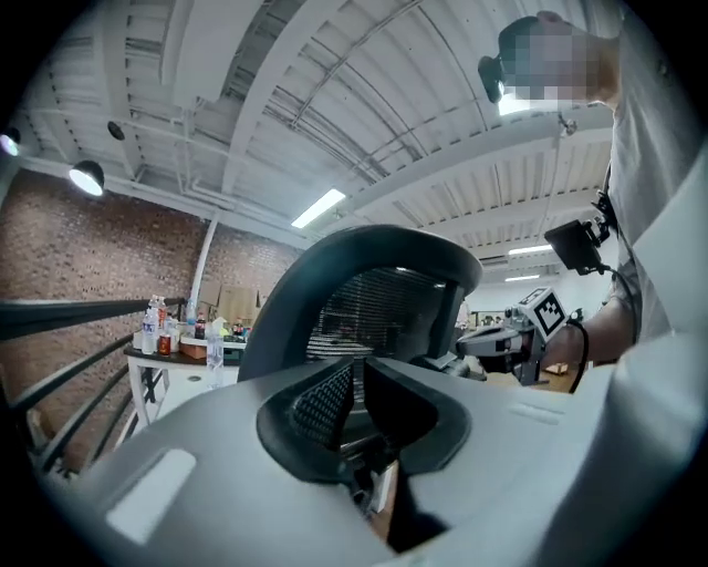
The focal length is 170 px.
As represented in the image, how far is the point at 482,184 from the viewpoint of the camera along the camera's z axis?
1898 millimetres

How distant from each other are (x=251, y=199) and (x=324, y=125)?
2.112 metres

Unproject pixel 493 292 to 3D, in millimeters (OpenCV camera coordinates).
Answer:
(3756, 352, 3764)

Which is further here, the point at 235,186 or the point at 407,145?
the point at 235,186

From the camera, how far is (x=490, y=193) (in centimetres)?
201.4

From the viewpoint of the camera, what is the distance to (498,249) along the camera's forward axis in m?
3.381

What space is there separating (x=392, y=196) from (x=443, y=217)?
4.605 ft

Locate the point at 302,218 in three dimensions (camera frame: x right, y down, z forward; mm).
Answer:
(-793, -921, 2360)

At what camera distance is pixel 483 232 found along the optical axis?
3.107 meters

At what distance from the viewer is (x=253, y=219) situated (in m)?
2.791

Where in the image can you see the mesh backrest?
(376, 299)

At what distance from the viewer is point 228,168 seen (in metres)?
1.629

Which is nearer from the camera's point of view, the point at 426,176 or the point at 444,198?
the point at 426,176

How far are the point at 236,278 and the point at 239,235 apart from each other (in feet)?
2.598

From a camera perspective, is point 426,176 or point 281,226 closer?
point 426,176

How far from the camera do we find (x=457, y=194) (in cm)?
223.2

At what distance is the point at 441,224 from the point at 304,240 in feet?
9.643

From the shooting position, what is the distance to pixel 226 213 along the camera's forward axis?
2416 millimetres
